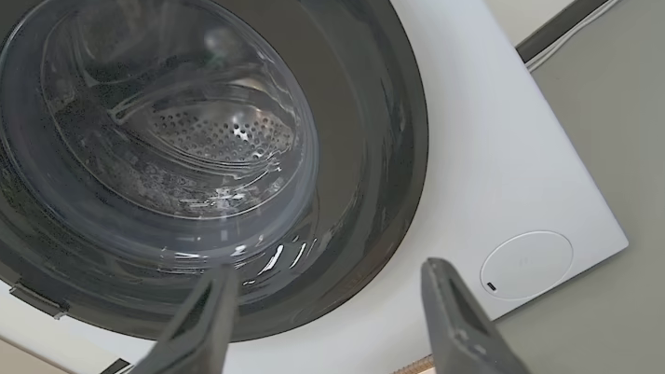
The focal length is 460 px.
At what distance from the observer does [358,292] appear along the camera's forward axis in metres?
0.506

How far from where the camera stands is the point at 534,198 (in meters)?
0.478

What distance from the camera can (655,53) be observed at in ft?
2.247

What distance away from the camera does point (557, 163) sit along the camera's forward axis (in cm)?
45.7

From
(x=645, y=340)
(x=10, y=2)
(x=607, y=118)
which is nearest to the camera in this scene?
(x=10, y=2)

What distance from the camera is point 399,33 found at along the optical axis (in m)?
0.341

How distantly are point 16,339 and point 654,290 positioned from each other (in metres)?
1.536

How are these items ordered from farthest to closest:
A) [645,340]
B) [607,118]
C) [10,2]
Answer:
[607,118] > [645,340] > [10,2]

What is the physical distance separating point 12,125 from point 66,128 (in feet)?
0.149

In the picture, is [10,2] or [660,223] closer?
[10,2]

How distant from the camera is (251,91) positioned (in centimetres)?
41.9

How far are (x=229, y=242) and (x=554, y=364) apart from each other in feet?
1.261

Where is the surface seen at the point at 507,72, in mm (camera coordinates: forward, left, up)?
(400, -150, 98)

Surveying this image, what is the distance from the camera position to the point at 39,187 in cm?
45.4

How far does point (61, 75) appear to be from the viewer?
0.405 m

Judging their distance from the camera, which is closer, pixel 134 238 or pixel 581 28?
pixel 134 238

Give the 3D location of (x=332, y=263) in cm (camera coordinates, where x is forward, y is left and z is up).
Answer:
(47.2, 0.0, -7.9)

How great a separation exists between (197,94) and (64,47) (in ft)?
0.380

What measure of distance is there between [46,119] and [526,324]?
578 millimetres

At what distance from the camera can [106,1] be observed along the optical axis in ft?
1.174

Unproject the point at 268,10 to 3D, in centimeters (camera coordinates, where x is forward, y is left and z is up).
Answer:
(34.3, 4.8, 13.1)

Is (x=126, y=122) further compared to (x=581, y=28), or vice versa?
(x=581, y=28)

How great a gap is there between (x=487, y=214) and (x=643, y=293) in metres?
0.190
